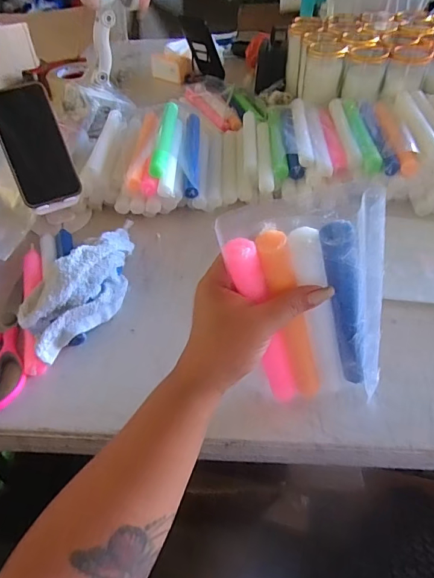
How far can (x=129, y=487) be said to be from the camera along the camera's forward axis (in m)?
0.30

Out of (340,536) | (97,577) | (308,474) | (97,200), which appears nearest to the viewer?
(97,577)

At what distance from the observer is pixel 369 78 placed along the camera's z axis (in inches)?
30.49

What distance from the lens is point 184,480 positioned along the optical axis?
1.062 feet

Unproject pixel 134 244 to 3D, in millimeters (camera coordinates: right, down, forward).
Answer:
(-117, -64, 598)

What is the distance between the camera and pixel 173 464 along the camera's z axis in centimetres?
30.9

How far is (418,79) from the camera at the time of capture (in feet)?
2.47

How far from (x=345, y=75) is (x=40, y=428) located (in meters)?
0.77

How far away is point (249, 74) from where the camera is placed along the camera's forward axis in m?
1.05

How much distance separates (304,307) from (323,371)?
11.7 centimetres

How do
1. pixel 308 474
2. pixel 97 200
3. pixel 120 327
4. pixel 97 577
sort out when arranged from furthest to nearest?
pixel 308 474, pixel 97 200, pixel 120 327, pixel 97 577

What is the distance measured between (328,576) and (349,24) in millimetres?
1120

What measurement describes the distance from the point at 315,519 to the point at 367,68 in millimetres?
890

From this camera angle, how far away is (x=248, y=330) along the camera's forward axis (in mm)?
310

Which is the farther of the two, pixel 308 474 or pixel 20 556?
pixel 308 474

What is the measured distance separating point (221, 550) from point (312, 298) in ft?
2.76

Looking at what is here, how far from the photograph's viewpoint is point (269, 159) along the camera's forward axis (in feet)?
2.16

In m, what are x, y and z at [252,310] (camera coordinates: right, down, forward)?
(0.026, 0.016, 0.310)

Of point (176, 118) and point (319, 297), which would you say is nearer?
point (319, 297)

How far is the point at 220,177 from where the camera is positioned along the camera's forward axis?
2.212 ft

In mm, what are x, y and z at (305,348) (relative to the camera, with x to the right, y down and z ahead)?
(77, 52, 376)

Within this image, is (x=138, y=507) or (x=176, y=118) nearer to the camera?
(x=138, y=507)

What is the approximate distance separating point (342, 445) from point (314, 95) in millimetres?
641
